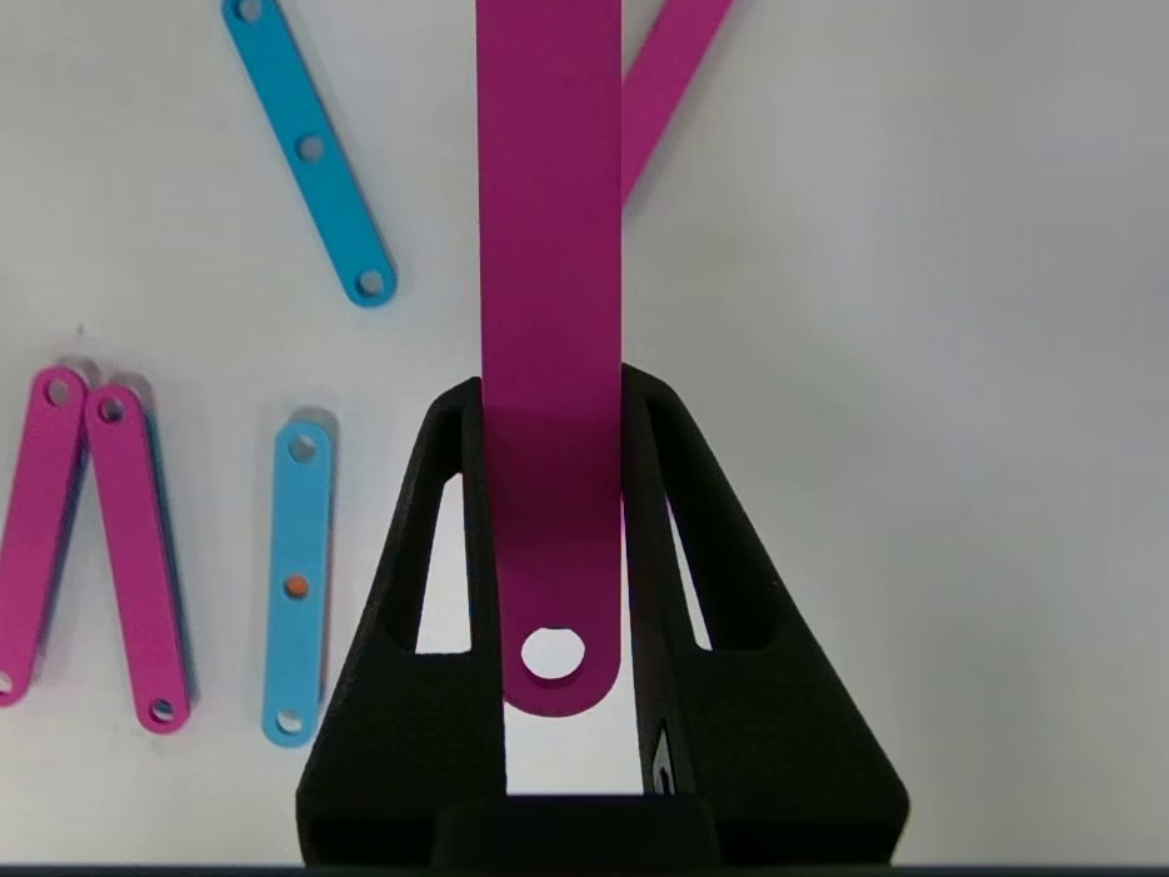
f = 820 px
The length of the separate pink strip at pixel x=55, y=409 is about 5 in.
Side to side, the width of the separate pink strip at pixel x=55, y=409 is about 1 in.
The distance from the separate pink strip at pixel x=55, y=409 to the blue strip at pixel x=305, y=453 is 4 in.
